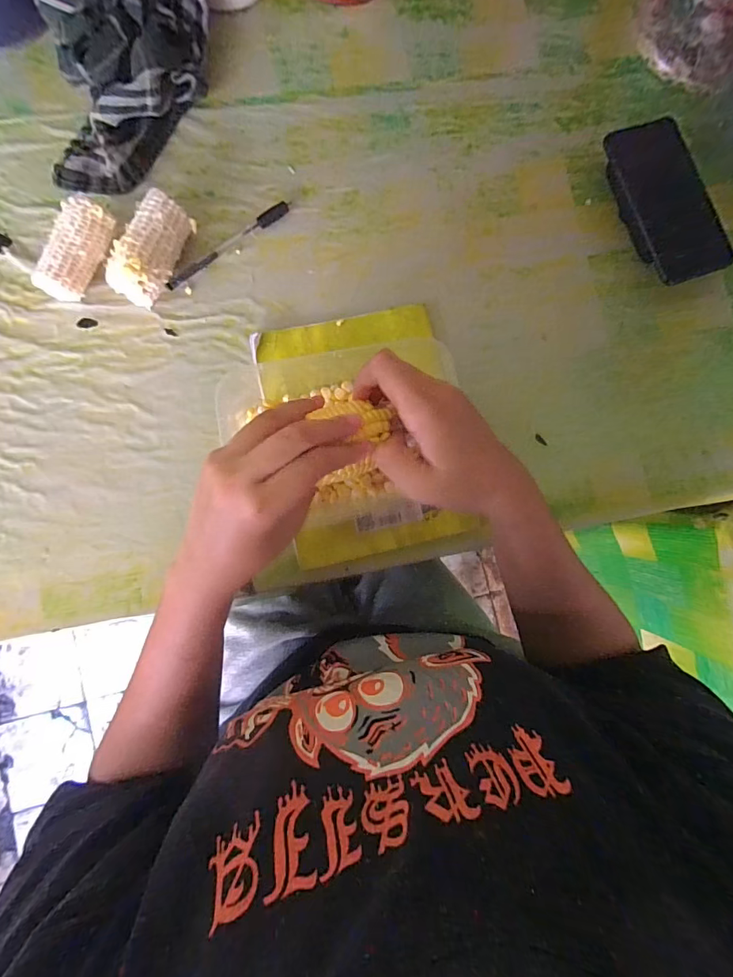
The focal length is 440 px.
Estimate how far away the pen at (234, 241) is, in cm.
38.7
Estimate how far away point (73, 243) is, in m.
0.343
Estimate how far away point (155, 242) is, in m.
0.347
